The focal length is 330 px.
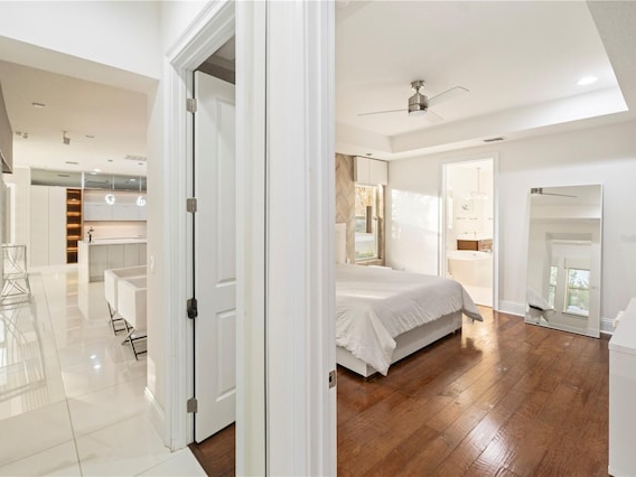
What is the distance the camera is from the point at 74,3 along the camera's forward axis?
5.23 feet

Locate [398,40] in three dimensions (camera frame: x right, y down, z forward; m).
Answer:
(0.62, -1.54, 2.59)

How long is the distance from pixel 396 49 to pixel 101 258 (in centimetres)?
680

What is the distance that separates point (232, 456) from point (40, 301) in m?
5.01

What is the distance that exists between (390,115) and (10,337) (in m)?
5.26

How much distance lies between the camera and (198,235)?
6.15ft

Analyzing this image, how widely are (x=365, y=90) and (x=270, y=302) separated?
3122 mm

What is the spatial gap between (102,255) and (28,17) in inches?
246

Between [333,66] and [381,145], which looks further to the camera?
[381,145]

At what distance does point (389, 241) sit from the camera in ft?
21.0

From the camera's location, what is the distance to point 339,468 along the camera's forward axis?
1837mm

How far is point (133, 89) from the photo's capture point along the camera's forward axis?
2.02 m

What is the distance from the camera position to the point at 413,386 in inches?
108

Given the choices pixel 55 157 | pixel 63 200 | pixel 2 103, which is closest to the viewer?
pixel 2 103

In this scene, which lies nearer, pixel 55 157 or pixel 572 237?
pixel 572 237

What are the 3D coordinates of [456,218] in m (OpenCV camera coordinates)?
(2.91, -0.41, 7.09)

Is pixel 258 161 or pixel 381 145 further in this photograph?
pixel 381 145

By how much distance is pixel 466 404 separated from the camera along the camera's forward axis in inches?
97.7

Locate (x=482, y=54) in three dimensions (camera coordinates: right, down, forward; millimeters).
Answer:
(1376, -1552, 2835)

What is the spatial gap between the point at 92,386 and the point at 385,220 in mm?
5210

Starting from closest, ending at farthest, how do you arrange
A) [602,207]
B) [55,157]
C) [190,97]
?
[190,97], [602,207], [55,157]

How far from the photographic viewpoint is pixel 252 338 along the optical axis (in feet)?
3.83

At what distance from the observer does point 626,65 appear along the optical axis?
7.56 feet
